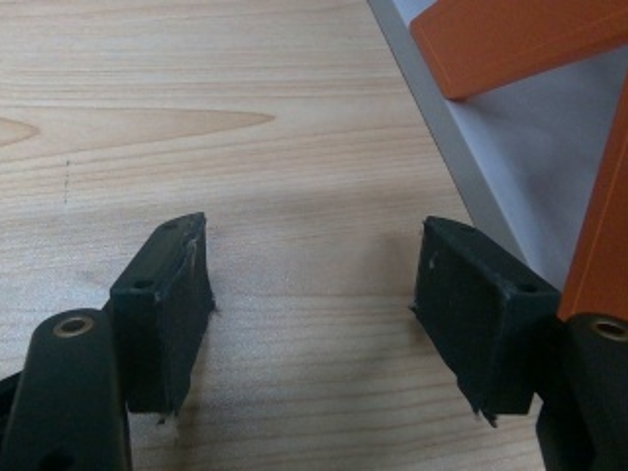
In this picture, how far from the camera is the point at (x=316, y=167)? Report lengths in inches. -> 5.2 inches
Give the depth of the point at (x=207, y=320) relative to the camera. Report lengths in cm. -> 10.1 centimeters
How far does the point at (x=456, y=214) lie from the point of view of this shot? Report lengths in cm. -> 13.3 centimeters
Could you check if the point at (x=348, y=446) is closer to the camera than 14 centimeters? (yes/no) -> yes
